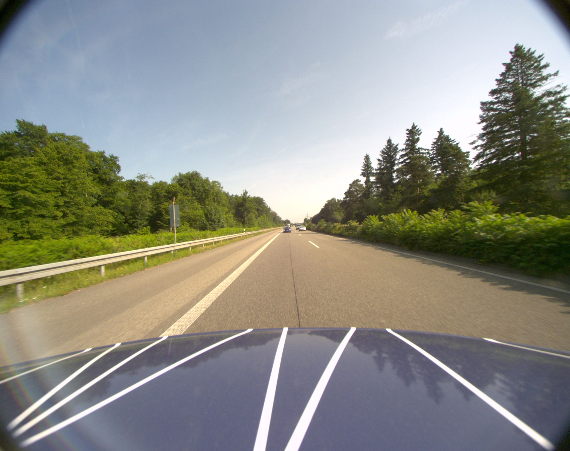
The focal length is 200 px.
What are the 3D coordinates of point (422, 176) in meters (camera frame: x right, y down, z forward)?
(33.45, -12.68, 49.21)

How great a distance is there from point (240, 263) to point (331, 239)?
1375 centimetres

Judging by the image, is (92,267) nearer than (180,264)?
Yes

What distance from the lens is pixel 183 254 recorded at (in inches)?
442

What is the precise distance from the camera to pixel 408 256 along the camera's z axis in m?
9.81

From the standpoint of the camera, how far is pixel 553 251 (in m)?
4.93

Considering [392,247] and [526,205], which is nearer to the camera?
[392,247]

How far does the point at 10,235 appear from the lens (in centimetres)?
1765

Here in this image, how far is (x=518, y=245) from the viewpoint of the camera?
19.4 ft

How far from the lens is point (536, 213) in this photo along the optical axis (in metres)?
27.0

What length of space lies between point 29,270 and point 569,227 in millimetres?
13686

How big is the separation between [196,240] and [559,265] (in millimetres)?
17463

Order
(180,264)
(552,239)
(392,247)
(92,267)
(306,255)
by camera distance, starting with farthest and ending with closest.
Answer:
(392,247) → (306,255) → (180,264) → (92,267) → (552,239)

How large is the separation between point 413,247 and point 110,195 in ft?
226

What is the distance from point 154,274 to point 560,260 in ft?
39.6

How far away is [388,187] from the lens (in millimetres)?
63235

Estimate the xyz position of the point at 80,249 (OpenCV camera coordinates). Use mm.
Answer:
(-7188, 750, 6984)

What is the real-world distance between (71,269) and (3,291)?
4.48 feet

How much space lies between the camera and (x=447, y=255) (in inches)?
329

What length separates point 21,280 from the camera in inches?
178

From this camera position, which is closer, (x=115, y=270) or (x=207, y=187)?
(x=115, y=270)

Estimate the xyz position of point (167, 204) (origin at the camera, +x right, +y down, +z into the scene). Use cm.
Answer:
(-3066, -586, 5153)

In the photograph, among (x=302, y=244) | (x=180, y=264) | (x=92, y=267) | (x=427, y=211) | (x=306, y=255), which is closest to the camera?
(x=92, y=267)
